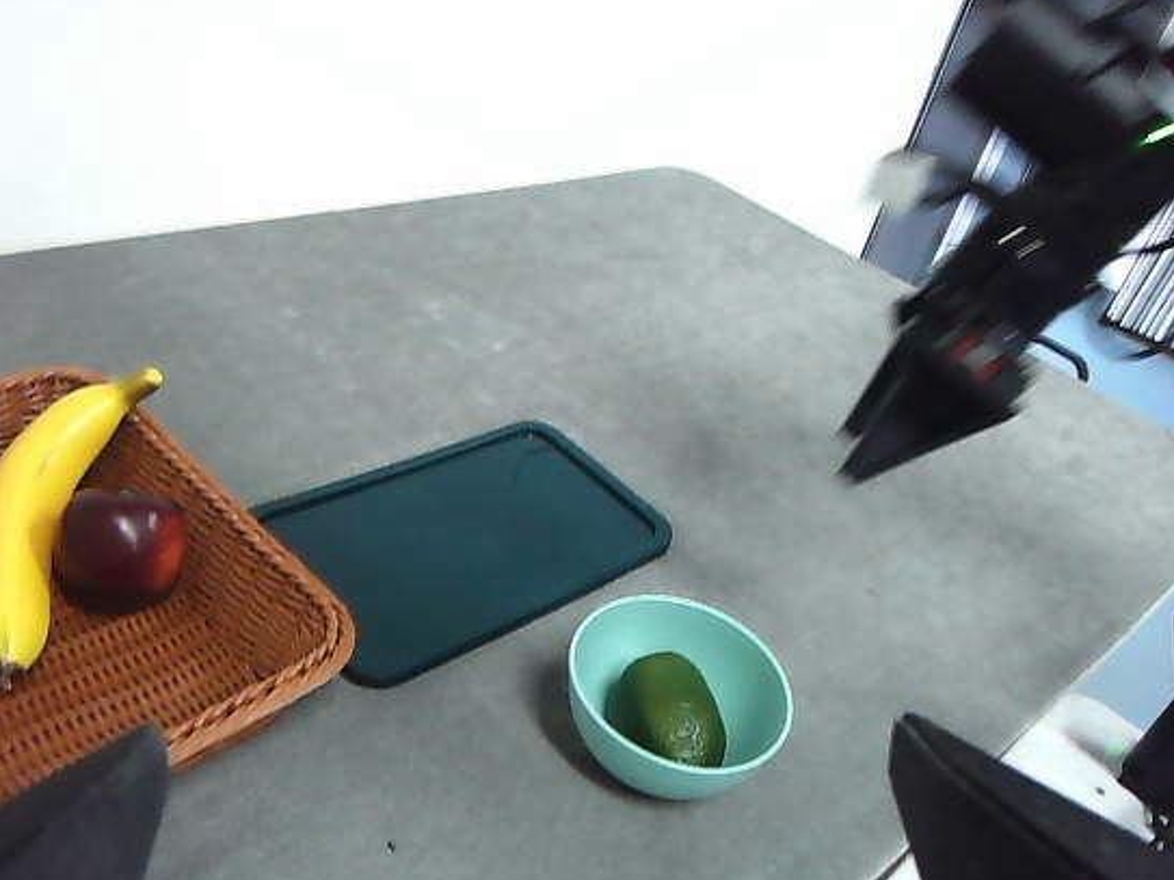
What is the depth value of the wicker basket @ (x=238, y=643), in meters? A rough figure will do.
0.53 meters
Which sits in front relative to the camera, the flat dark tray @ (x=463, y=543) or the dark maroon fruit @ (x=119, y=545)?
The dark maroon fruit
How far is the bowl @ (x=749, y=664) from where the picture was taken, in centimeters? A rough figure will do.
55 centimeters
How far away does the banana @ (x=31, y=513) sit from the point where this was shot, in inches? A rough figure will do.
20 inches
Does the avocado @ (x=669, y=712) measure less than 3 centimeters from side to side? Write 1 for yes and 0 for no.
0
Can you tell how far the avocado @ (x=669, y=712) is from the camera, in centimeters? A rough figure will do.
51 centimeters
